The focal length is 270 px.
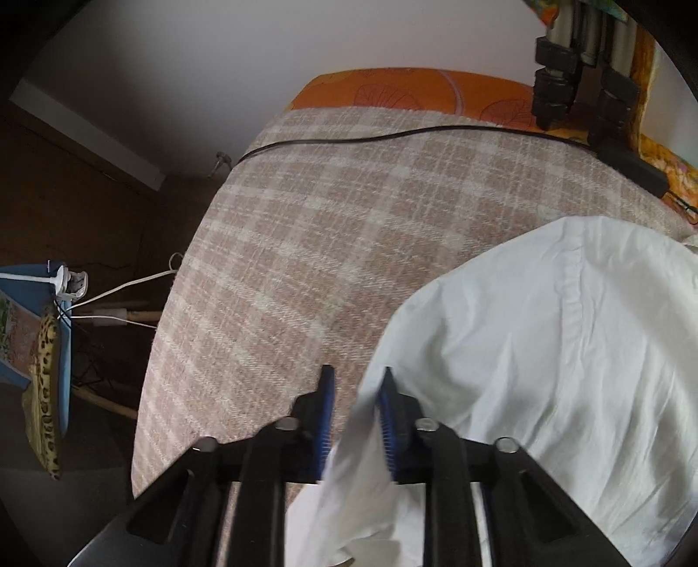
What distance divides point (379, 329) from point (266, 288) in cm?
8.6

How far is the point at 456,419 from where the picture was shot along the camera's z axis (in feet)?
0.348

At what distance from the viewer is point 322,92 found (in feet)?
0.756

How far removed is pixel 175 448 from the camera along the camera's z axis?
7.24 inches

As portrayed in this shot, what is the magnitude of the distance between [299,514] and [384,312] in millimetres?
130

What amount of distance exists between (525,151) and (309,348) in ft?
0.635

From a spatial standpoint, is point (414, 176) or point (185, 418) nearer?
point (414, 176)

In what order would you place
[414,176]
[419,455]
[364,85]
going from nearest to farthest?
[419,455] → [414,176] → [364,85]

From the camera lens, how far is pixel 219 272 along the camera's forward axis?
7.98 inches

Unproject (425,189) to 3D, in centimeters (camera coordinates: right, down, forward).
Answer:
(4.5, -7.0, 15.3)

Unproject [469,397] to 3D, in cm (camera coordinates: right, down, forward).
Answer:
(5.2, 4.2, 10.6)

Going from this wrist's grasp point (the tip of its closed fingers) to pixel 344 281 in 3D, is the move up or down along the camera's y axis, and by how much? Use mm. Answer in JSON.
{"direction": "up", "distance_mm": 49}

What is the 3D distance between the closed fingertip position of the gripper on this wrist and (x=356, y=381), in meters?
0.014

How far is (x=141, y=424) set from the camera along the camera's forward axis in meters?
0.215

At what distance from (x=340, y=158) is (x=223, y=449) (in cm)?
19.6

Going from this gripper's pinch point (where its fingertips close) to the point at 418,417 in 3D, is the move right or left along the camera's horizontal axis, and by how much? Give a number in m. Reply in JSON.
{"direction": "right", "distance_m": 0.021}

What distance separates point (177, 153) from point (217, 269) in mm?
877

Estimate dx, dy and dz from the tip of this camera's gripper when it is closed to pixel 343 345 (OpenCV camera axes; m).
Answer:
(-0.006, -0.013, 0.020)

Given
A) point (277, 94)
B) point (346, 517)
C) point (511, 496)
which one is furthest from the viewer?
point (277, 94)

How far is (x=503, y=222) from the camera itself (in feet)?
0.430

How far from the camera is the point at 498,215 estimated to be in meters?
0.133

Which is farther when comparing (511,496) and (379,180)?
(379,180)

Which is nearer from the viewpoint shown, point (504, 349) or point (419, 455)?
point (419, 455)

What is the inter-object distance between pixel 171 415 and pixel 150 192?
1.256 m

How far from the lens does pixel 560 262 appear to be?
107 millimetres

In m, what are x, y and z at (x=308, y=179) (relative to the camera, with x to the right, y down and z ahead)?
(-0.034, -0.095, 0.190)

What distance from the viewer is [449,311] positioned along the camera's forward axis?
11.8 centimetres
